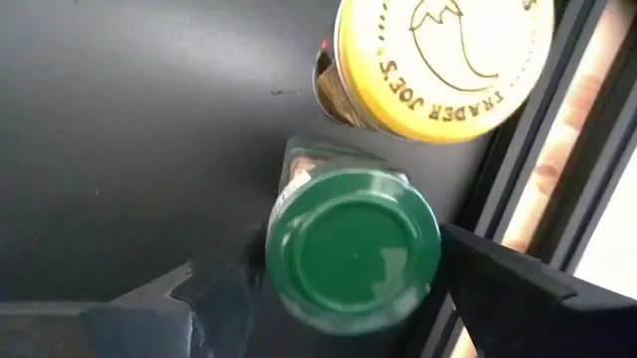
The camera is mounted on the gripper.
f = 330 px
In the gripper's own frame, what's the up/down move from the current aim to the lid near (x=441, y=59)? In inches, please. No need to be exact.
Move 2 inches up.

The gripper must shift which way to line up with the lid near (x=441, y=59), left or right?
The answer is right.

